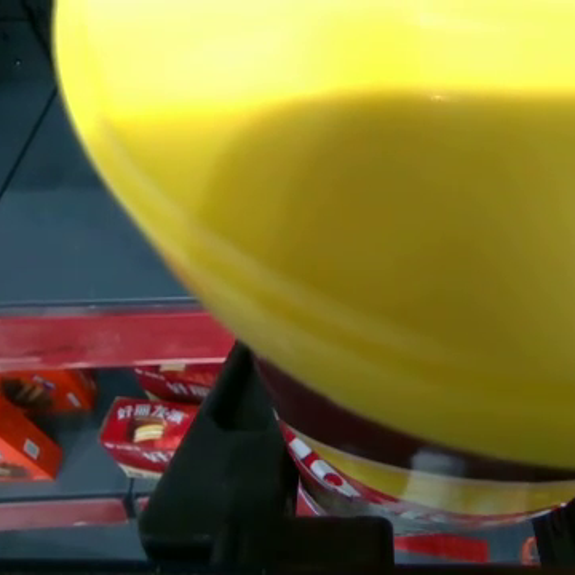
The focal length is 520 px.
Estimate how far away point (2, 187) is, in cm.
42.4
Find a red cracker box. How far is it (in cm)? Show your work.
Location: (147, 424)
Edges: (123, 466), (159, 400)
Apparent size = sqrt((159 - 123)**2 + (466 - 400)**2) = 75 px
Real size ~ 9.3 cm
Distance = focal length * real size / apparent size = 520 * 9.3 / 75 = 64.5 cm
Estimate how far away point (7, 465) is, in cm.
62.9
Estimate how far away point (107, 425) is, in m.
0.62
